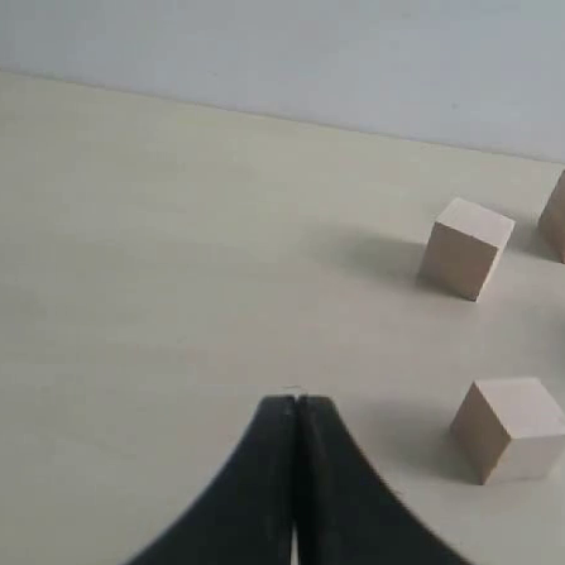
Distance between end-effector fingertips and the smallest cube located at x=512, y=426 (centimeters)? Round it. Say it as you would aloud. Twenty-two centimetres.
Please say if the pale cube located at x=469, y=245 is on the left or right of the tool. Right.
Depth reading at the pale cube located at x=469, y=245 (centimeters)? Round it. Say it as you would aloud. Forty-four centimetres.
